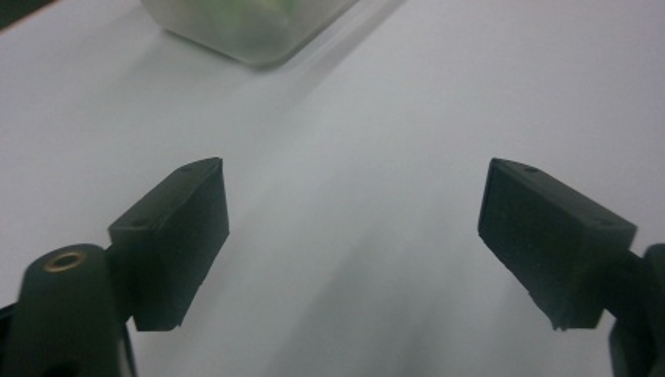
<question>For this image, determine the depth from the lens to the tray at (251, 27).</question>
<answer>~0.196 m</answer>
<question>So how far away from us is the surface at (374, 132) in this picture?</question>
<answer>~0.178 m</answer>
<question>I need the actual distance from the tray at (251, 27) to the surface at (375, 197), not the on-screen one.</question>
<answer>~0.124 m</answer>
